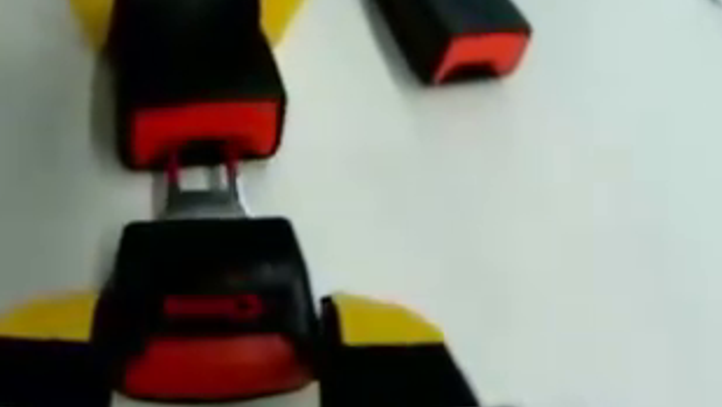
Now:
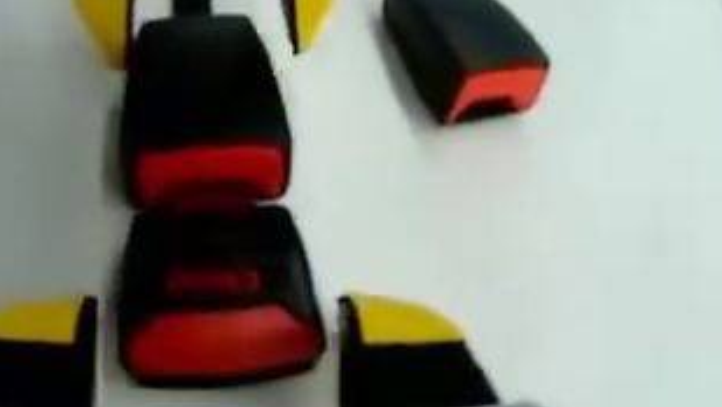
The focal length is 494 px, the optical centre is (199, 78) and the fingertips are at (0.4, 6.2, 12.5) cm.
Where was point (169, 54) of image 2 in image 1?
[159, 16]
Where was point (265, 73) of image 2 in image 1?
[256, 32]
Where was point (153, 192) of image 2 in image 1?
[146, 151]
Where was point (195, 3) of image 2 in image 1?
out of view
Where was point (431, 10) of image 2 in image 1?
out of view
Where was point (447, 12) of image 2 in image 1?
out of view
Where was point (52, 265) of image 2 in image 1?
[44, 239]
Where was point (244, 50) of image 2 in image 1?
[231, 11]
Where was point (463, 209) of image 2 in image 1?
[447, 169]
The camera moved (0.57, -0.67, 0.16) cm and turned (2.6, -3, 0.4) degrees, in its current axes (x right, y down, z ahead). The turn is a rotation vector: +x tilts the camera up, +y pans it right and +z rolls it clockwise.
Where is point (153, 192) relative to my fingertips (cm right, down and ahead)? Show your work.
Same point in image 1: (146, 151)
Lens distortion: too large to triangulate
Depth by eye ~ 14.0 cm
Right of the camera = (x - centre x) * depth / focal length = (153 - 199) * 14.0 / 494 = -1.3 cm
Down from the camera = (y - centre y) * depth / focal length = (192 - 78) * 14.0 / 494 = 3.2 cm
Offset = (right, down, depth) - fingertips = (-1.3, 3.2, 14.0) - (0.4, 6.2, 12.5) = (-1.7, -3.0, 1.5) cm
Would the fingertips close on that exact spot? no
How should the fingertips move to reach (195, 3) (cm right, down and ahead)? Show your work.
Same point in image 1: out of view, so can't triangulate
Depth by eye ~ 22.1 cm
Right of the camera = (x - centre x) * depth / focal length = (195 - 199) * 22.1 / 494 = -0.2 cm
Down from the camera = (y - centre y) * depth / focal length = (3 - 78) * 22.1 / 494 = -3.4 cm
Offset = (right, down, depth) - fingertips = (-0.2, -3.4, 22.1) - (0.4, 6.2, 12.5) = (-0.6, -9.6, 9.6) cm
Would the fingertips close on that exact spot? no
